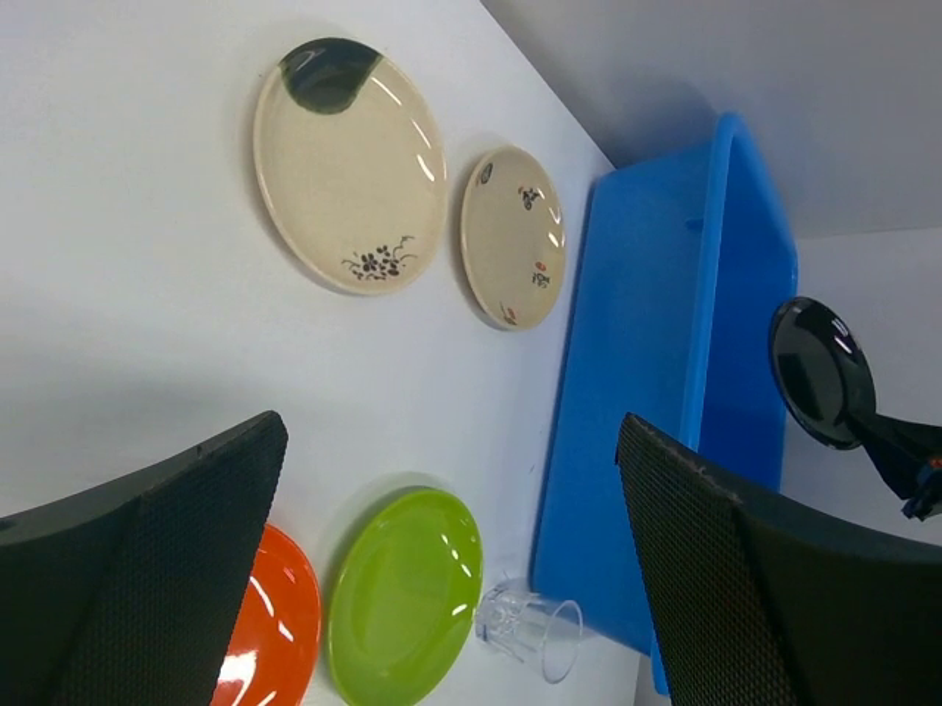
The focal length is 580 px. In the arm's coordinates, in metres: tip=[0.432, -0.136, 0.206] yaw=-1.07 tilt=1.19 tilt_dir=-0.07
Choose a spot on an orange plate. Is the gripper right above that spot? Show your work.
Orange plate: at (267, 669)
Where the gripper would land: (130, 396)
Error right in the picture ≈ 0.070 m
Error up in the picture ≈ -0.153 m
Picture right, in the arm's axes = (cos(yaw), sin(yaw)) = (cos(-1.07), sin(-1.07)) = (0.480, -0.877)
Picture up, in the arm's axes = (-sin(yaw), cos(yaw)) = (0.877, 0.480)
Move = error right × picture right + error up × picture up = 0.070 × (0.480, -0.877) + (-0.153) × (0.877, 0.480) = (-0.101, -0.135) m
Target = tip + move = (0.432, -0.136) + (-0.101, -0.135) = (0.331, -0.271) m
Length of the move = √((-0.101)² + (-0.135)²) = 0.169 m
Lined up (within 0.02 m)? 0.169 ≥ 0.02, so no
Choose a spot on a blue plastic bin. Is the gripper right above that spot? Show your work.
Blue plastic bin: at (688, 268)
Where the gripper would land: (130, 396)
Error right in the picture ≈ 0.390 m
Error up in the picture ≈ 0.100 m
Picture right, in the arm's axes = (cos(yaw), sin(yaw)) = (cos(-1.07), sin(-1.07)) = (0.480, -0.877)
Picture up, in the arm's axes = (-sin(yaw), cos(yaw)) = (0.877, 0.480)
Move = error right × picture right + error up × picture up = 0.390 × (0.480, -0.877) + 0.100 × (0.877, 0.480) = (0.275, -0.294) m
Target = tip + move = (0.432, -0.136) + (0.275, -0.294) = (0.707, -0.430) m
Length of the move = √(0.275² + (-0.294)²) = 0.403 m
Lined up (within 0.02 m)? 0.403 ≥ 0.02, so no
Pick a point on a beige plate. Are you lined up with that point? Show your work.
Beige plate: at (511, 214)
Where the gripper would land: (130, 396)
Error right in the picture ≈ 0.297 m
Error up in the picture ≈ 0.146 m
Picture right, in the arm's axes = (cos(yaw), sin(yaw)) = (cos(-1.07), sin(-1.07)) = (0.480, -0.877)
Picture up, in the arm's axes = (-sin(yaw), cos(yaw)) = (0.877, 0.480)
Move = error right × picture right + error up × picture up = 0.297 × (0.480, -0.877) + 0.146 × (0.877, 0.480) = (0.271, -0.190) m
Target = tip + move = (0.432, -0.136) + (0.271, -0.190) = (0.703, -0.326) m
Length of the move = √(0.271² + (-0.190)²) = 0.331 m
Lined up (within 0.02 m)? 0.331 ≥ 0.02, so no
